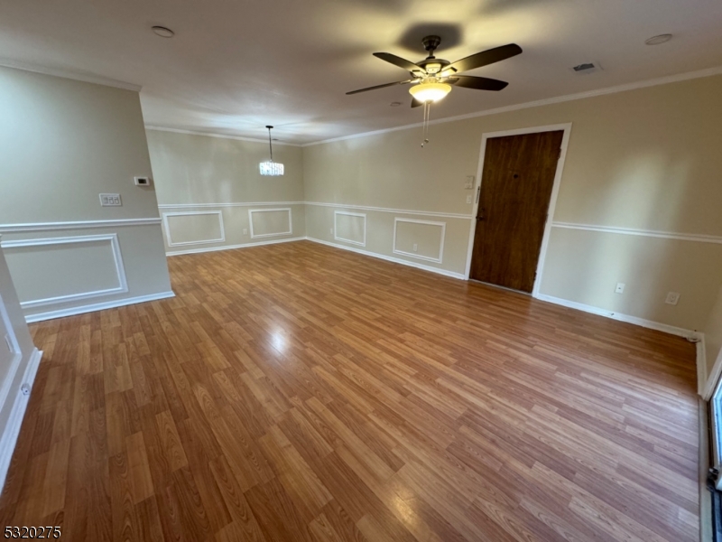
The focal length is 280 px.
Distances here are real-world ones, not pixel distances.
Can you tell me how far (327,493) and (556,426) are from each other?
4.50 ft

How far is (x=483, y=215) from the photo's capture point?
3.92 m

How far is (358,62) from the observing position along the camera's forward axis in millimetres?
2271

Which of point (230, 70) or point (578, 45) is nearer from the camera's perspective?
point (578, 45)

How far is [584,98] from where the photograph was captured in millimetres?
2904

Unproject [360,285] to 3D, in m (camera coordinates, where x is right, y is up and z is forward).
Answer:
(-0.01, -0.21, 3.97)

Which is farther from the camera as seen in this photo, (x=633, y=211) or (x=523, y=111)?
(x=523, y=111)

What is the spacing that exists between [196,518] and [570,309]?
12.6 feet

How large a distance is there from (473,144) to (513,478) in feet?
12.4

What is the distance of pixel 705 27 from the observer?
1682 millimetres

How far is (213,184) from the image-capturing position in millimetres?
5648

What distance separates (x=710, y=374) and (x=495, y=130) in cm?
309

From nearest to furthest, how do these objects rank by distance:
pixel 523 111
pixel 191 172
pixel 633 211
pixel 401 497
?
pixel 401 497
pixel 633 211
pixel 523 111
pixel 191 172

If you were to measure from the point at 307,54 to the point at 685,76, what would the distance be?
3.17 m

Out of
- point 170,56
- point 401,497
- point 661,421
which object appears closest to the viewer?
point 401,497

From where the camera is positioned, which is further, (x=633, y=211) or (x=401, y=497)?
(x=633, y=211)

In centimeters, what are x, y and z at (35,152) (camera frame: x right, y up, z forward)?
(-295, 108, 253)

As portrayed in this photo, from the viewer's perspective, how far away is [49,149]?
102 inches

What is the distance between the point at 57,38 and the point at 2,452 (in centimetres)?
260

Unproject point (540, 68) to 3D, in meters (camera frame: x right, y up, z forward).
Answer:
(1.49, 1.68, 2.32)

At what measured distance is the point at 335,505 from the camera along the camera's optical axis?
1.22 metres

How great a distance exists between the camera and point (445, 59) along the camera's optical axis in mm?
2234

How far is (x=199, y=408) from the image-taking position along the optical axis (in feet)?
5.68
